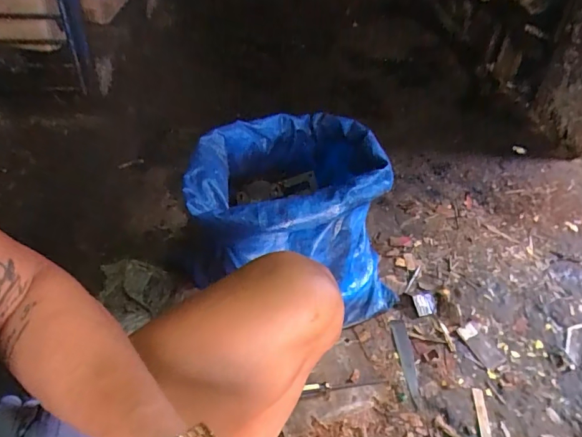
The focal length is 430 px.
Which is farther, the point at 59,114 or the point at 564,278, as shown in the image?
the point at 59,114

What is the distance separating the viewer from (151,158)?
4.620 ft

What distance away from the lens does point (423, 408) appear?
31.69 inches

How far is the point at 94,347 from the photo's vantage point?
34.2 centimetres

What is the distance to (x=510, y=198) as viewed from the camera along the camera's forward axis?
126.7 centimetres

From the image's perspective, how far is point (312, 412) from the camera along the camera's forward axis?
0.781 m

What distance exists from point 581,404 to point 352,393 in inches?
17.05

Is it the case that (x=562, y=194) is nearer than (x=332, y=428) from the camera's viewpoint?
No

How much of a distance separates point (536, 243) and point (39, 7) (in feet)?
5.593

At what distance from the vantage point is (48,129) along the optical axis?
1.492m

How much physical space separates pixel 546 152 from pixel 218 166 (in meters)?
1.207

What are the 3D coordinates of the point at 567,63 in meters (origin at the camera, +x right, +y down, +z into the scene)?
(0.939, -0.527, 1.462)

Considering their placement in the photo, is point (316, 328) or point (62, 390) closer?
point (62, 390)

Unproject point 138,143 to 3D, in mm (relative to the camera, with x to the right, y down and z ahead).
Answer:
(-521, -258, 1484)

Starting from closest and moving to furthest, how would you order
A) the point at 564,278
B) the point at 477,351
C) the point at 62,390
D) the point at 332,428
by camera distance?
1. the point at 62,390
2. the point at 332,428
3. the point at 477,351
4. the point at 564,278

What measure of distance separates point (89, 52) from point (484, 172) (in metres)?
1.368

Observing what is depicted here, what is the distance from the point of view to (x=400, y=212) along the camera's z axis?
4.012ft

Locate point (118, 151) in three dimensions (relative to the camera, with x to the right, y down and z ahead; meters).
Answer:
(-0.585, -0.228, 1.475)

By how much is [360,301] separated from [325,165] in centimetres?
30.4

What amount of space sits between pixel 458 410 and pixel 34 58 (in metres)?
1.635

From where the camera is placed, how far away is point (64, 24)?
4.730 feet

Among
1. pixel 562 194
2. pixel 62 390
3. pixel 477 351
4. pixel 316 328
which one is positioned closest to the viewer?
pixel 62 390

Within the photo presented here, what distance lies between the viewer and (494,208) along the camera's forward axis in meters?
1.237
